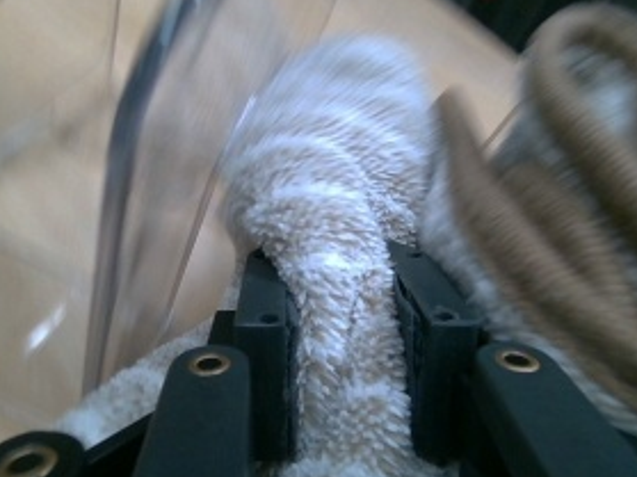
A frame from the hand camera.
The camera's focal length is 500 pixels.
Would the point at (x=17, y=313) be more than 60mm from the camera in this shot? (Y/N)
Y
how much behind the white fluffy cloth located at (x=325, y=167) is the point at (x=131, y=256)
84mm
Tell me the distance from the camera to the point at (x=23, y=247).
161mm
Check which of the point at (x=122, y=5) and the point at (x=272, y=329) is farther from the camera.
the point at (x=122, y=5)
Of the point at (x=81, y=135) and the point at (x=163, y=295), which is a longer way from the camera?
the point at (x=81, y=135)
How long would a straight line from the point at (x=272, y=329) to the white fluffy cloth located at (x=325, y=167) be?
34mm
